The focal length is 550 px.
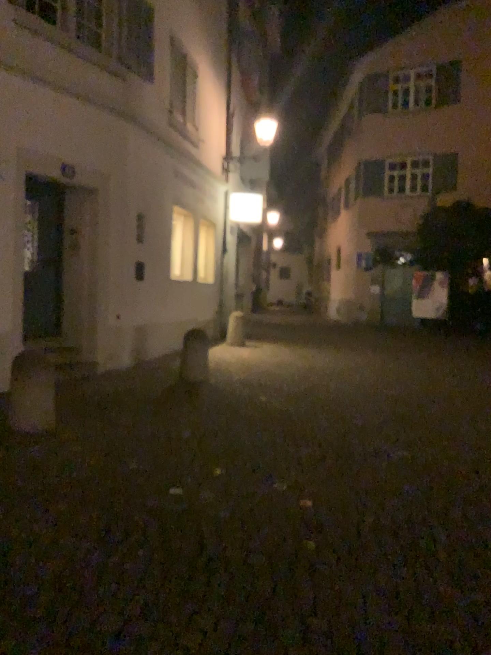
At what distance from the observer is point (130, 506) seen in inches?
134

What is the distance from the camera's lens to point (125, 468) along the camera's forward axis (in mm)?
4031

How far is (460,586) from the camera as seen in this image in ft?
9.08

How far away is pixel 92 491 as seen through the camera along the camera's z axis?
3.60 meters

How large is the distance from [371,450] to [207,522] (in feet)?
6.66

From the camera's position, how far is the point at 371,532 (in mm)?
3277

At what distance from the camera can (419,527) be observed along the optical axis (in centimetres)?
338

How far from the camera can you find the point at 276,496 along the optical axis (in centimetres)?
371

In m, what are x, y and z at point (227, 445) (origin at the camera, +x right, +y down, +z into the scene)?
(-0.14, 1.06, 4.71)

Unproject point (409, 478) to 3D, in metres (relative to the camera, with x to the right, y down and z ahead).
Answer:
(1.25, 1.20, 4.20)

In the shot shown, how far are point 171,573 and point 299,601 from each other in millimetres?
639

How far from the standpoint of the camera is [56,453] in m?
4.22

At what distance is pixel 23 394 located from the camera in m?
4.75

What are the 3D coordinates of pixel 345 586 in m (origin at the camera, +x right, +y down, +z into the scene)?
(0.49, 1.29, 2.70)
